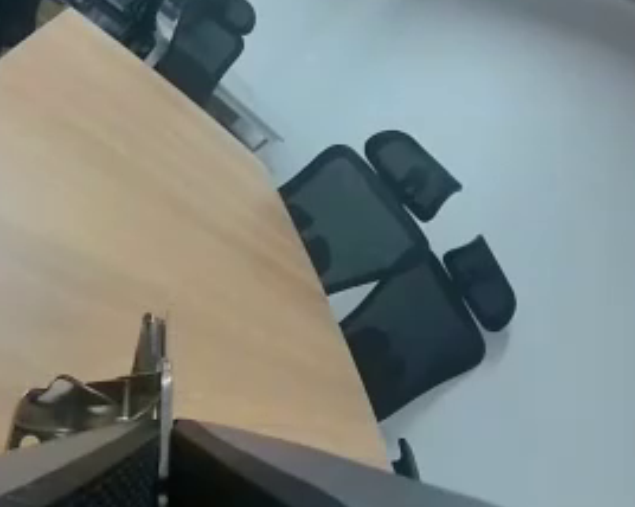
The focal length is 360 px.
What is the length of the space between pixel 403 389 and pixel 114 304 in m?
1.042

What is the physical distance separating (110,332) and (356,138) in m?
1.642

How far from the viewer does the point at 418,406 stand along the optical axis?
1152 mm

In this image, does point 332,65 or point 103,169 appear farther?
point 332,65

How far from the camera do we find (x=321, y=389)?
493mm

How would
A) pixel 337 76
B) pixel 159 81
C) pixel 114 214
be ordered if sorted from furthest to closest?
pixel 337 76
pixel 159 81
pixel 114 214

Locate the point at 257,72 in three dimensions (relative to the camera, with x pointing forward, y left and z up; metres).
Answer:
(2.237, 0.335, 1.202)

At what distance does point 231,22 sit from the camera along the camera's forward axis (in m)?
1.338

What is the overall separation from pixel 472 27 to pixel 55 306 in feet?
6.846

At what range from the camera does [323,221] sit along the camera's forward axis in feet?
3.357

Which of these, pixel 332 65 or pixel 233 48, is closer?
pixel 233 48

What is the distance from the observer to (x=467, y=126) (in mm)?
1478

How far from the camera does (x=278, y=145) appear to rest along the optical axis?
1.956 m

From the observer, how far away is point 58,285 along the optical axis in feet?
0.693

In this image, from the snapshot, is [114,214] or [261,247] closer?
[114,214]

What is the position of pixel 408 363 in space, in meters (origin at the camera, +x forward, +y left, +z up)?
(1.115, -0.286, -0.327)

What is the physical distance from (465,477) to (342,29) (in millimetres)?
2319

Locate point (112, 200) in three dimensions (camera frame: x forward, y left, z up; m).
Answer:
(0.332, 0.212, 0.060)

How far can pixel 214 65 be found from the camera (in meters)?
1.428

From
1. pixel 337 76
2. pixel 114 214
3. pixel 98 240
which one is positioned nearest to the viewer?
pixel 98 240

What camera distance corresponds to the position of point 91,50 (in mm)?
539

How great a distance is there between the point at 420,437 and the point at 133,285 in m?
1.097

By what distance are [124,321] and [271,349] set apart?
0.720 feet
